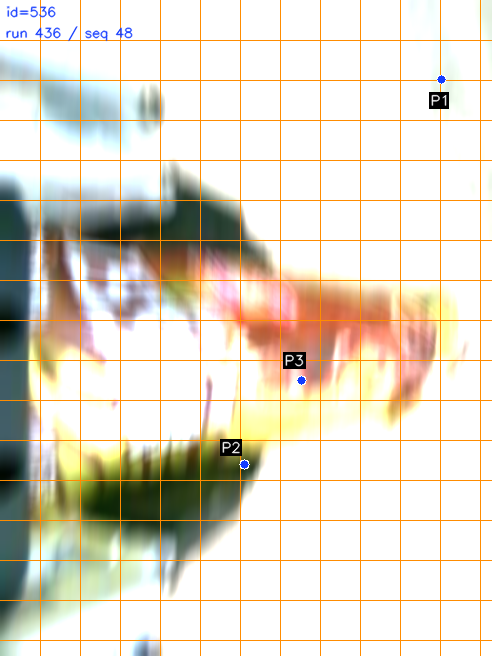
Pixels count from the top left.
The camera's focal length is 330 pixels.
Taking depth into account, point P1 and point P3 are 210 millimetres apart.
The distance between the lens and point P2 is 110 millimetres.
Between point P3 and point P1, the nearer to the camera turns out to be point P3.
